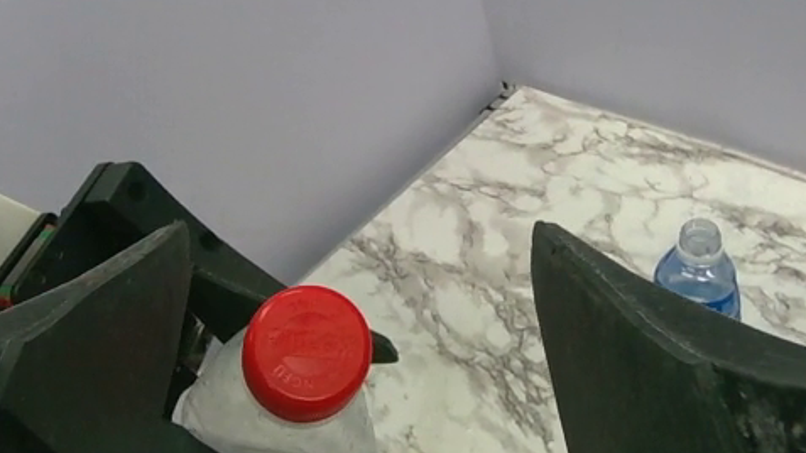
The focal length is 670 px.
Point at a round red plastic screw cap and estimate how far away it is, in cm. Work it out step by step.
Pixel: (308, 337)
Opposite edges: (306, 286), (306, 421)
Size in the image = 421 - 286 = 135 px
Physical size ≈ 3.2 cm
Depth = focal length * physical size / size in the image = 670 * 3.2 / 135 = 15.9 cm
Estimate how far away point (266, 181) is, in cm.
79.4
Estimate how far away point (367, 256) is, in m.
0.84
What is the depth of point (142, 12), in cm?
62.9
